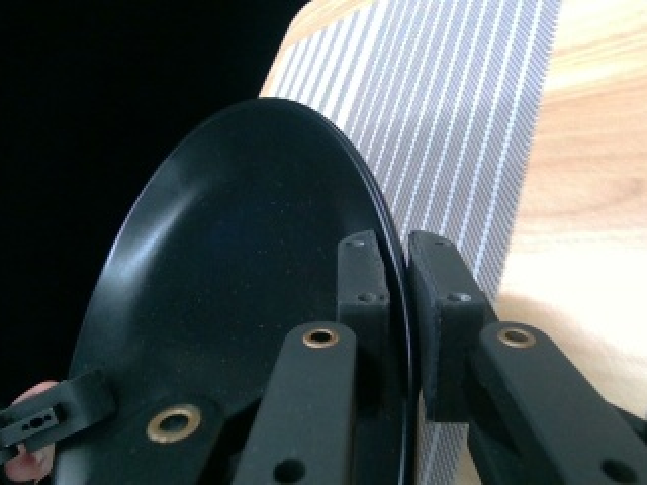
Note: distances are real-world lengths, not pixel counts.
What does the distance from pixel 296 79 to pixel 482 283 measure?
30.5cm

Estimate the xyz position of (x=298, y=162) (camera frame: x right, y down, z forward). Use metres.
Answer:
(-0.009, -0.030, 0.164)

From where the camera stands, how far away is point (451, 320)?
7.1 cm

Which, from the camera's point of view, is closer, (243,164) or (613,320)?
(613,320)

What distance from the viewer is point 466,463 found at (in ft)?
0.55

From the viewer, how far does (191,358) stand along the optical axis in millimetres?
199

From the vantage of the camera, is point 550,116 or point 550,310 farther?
point 550,116

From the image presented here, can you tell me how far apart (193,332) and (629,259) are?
17.9 centimetres

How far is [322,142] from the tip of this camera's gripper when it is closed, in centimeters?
5.3

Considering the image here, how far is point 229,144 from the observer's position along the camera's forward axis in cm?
19.3

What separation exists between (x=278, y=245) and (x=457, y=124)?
134mm

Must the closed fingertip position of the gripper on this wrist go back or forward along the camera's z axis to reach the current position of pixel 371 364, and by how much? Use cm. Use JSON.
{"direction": "back", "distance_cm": 3.7}

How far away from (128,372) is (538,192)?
21.1 cm

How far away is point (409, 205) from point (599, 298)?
114 millimetres

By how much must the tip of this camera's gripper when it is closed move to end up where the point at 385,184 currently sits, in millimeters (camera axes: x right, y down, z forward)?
(21, -42, 157)

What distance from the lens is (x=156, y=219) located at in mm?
227

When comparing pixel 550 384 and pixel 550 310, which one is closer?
pixel 550 384

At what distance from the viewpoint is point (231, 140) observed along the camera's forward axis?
191 millimetres

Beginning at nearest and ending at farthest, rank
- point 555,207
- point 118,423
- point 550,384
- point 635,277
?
point 550,384 → point 635,277 → point 555,207 → point 118,423

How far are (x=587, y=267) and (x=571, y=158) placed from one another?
0.05m

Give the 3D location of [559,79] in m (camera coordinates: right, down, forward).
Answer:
(0.114, -0.079, 0.204)

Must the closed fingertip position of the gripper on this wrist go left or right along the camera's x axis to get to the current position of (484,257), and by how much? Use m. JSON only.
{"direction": "right", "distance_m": 0.056}

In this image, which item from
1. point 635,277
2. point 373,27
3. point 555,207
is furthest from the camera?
point 373,27

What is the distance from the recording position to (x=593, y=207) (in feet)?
0.55

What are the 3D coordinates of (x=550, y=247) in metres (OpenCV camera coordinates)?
(0.094, 0.002, 0.175)

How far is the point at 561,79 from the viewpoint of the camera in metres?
0.20

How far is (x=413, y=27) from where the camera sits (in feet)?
1.03
